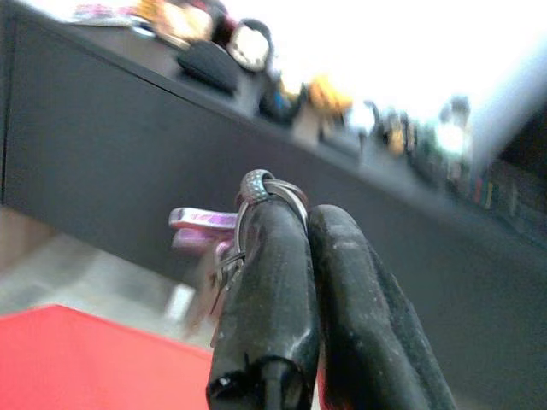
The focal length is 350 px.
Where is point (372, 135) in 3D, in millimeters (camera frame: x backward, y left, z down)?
(-730, -213, -135)

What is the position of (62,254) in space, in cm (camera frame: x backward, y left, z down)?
(-85.0, 51.4, 13.5)

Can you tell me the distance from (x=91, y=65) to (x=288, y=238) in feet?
1.686

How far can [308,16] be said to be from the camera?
80.3 centimetres

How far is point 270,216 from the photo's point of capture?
7.8 centimetres

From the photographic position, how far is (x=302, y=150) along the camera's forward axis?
49.9 cm

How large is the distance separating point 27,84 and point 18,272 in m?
0.479

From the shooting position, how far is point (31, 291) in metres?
0.750

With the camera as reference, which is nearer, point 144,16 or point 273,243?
point 273,243

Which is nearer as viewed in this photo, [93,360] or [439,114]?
[93,360]

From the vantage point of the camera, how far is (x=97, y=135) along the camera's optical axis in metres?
0.522

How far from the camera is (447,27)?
2.603 ft

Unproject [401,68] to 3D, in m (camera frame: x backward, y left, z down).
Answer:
(-0.835, -0.315, -0.317)

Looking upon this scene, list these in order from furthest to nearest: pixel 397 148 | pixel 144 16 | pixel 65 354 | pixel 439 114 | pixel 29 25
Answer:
1. pixel 439 114
2. pixel 397 148
3. pixel 144 16
4. pixel 29 25
5. pixel 65 354

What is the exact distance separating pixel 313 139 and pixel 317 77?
31.0 centimetres

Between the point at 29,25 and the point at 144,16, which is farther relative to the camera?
the point at 144,16

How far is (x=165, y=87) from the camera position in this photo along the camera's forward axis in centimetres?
47.7

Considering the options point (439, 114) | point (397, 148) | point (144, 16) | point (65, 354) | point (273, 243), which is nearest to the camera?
point (273, 243)

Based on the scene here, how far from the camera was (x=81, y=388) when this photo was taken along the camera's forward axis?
8.80 inches

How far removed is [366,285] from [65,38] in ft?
1.789

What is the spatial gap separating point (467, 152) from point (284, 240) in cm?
93.7

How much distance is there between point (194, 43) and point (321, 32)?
1.310 feet

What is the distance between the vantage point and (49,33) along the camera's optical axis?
0.460m
